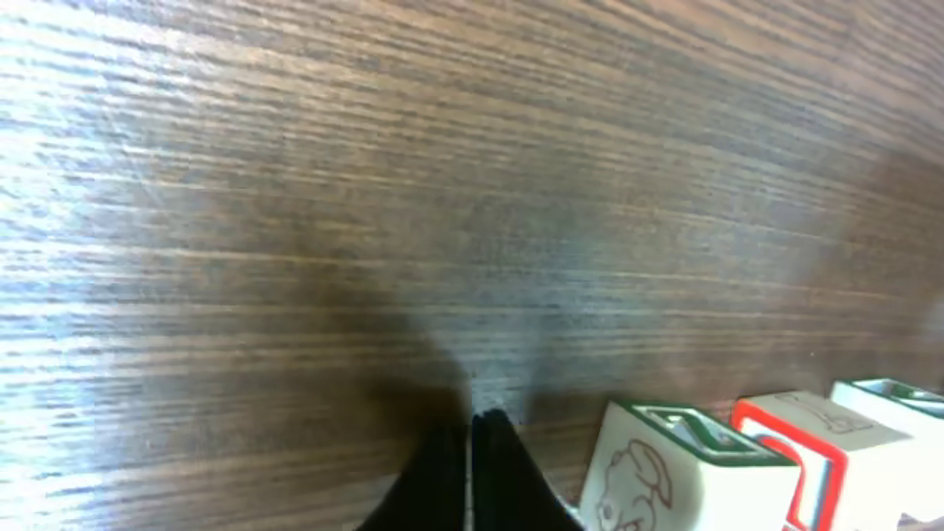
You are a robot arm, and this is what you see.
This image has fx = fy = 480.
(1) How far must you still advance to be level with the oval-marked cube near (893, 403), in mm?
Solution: approx. 39 mm
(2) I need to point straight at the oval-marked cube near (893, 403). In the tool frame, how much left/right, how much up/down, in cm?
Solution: 12.6 cm to the right, then 2.7 cm down
